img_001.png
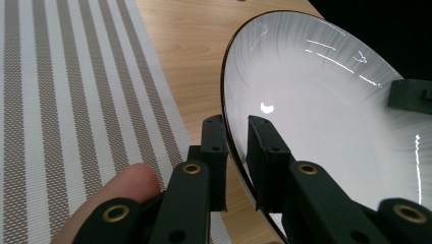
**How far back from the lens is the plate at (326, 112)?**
Approx. 17.8 centimetres.

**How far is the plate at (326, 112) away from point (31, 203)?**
Approx. 22.4 centimetres.

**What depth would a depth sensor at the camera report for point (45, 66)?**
Approx. 20.5 centimetres.

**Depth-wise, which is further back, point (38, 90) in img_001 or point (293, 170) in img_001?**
Point (38, 90) in img_001.

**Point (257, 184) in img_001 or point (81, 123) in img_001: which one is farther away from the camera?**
Point (81, 123) in img_001.

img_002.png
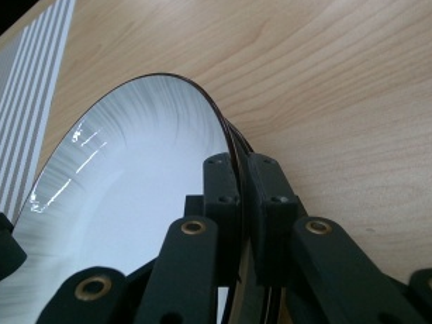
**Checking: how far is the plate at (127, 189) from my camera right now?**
Approx. 19.2 centimetres.

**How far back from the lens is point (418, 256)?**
Approx. 11.5 centimetres.

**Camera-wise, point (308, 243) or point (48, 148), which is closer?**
Point (308, 243).

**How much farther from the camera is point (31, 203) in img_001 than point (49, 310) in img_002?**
9.7 centimetres.

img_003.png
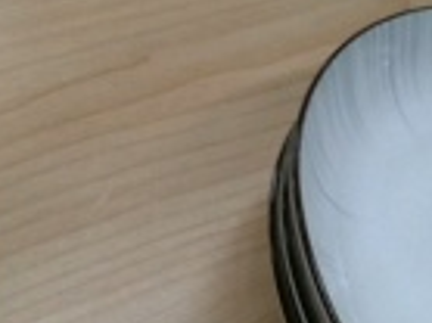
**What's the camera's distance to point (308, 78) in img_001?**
Approx. 18.5 centimetres.

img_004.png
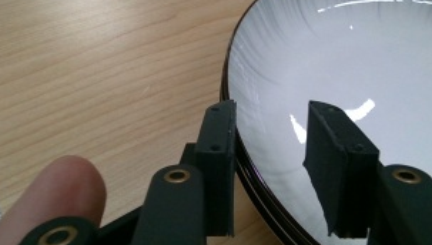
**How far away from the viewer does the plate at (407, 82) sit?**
Approx. 17.2 centimetres.

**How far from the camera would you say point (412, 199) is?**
Approx. 5.7 centimetres.

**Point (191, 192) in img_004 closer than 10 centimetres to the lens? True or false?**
True.

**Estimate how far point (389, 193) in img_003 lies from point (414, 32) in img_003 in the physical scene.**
Approx. 5.0 centimetres.

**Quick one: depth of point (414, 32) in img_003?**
Approx. 20.8 centimetres.

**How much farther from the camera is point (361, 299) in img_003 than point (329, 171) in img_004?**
9.4 centimetres.

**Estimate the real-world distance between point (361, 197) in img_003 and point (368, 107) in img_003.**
Approx. 2.8 centimetres.

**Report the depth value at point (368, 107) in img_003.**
Approx. 20.0 centimetres.

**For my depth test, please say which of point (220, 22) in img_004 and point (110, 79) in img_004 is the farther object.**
Point (220, 22) in img_004.

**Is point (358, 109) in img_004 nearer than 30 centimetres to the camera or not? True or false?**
True.

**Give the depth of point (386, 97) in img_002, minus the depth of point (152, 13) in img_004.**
-6.8 centimetres.

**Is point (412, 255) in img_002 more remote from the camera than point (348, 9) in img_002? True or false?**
False.

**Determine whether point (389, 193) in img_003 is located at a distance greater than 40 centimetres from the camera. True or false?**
False.

